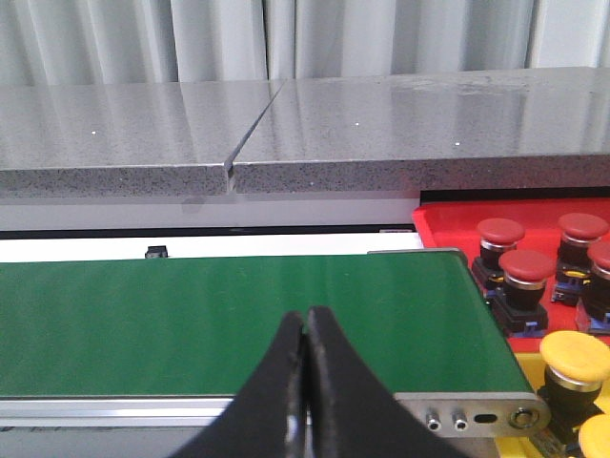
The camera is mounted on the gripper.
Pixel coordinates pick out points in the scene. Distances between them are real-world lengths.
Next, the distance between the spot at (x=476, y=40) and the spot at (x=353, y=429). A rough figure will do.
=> 1209 mm
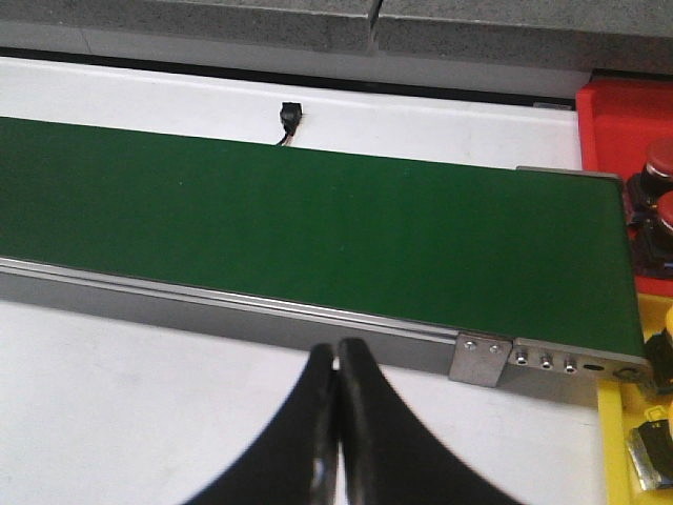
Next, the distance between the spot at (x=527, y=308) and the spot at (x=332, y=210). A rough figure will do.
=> 153 mm
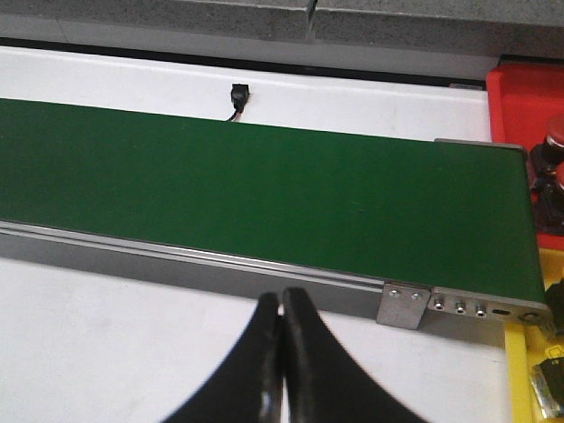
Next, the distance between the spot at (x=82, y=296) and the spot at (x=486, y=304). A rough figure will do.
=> 339 mm
